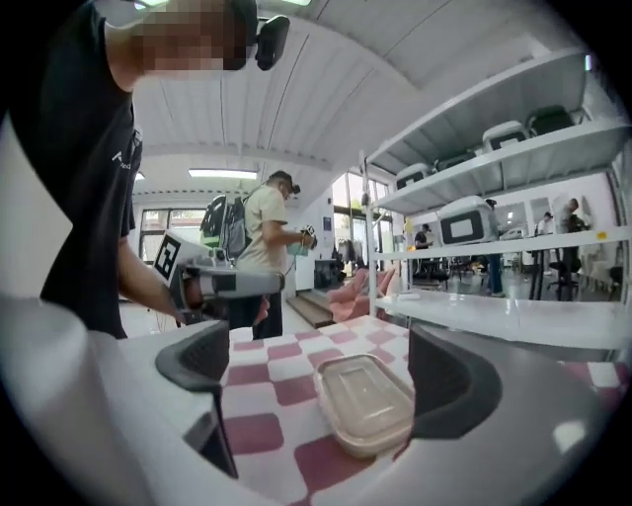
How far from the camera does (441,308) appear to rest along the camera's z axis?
80.1 cm

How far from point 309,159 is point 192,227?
3842 millimetres

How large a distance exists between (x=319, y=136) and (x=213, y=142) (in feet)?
5.954

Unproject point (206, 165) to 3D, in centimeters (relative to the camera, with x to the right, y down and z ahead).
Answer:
(-228.6, -180.4, 243.6)

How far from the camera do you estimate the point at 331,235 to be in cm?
510.9

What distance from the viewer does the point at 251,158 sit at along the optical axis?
228.8 centimetres

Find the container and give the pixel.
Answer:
(365, 400)

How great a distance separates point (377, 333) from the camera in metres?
0.409

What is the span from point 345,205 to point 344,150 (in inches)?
123.72

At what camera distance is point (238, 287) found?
0.550 feet

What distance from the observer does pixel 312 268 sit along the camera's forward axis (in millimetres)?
4359

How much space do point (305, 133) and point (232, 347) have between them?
276.5 cm

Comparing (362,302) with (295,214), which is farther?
(295,214)

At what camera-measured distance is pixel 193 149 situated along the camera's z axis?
5.893ft

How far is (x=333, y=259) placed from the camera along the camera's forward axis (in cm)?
486.3

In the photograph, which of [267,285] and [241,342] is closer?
[267,285]

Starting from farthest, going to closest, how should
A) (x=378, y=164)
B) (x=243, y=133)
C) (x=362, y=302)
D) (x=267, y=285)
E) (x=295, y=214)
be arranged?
(x=295, y=214) > (x=243, y=133) > (x=362, y=302) > (x=378, y=164) > (x=267, y=285)

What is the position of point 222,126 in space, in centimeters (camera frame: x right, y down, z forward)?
(-141.1, -189.7, 161.7)
